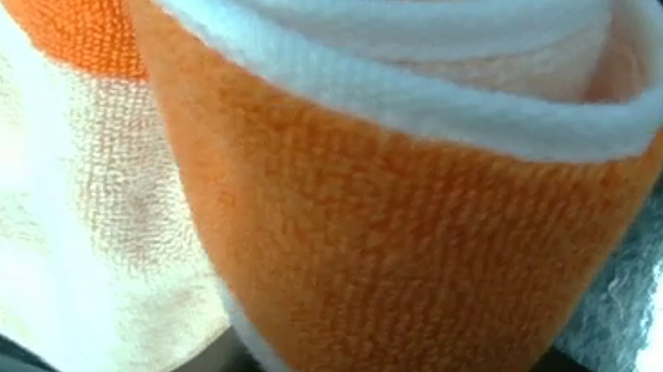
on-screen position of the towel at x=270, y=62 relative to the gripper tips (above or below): above
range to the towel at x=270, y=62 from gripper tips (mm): 92
